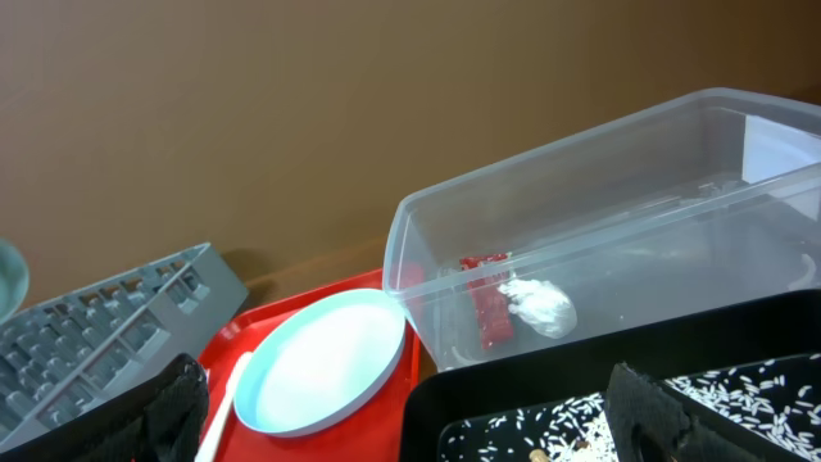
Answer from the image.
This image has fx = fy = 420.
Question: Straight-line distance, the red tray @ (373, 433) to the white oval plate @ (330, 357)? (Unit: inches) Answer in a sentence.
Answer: From the red tray @ (373, 433) to the white oval plate @ (330, 357) it is 4.7 inches.

